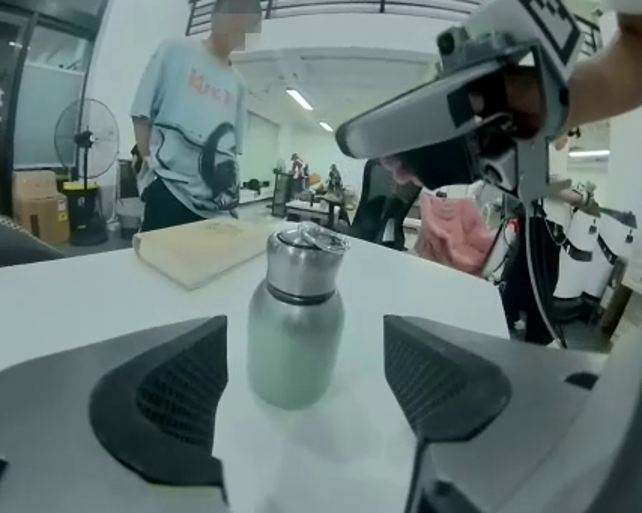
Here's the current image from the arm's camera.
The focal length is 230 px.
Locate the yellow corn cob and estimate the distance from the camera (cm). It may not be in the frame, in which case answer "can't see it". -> can't see it
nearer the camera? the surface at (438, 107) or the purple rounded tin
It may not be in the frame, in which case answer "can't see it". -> can't see it
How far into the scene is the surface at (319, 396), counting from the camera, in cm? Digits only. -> 18
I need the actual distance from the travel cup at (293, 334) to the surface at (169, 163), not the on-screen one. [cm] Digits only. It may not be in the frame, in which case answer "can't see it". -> 70
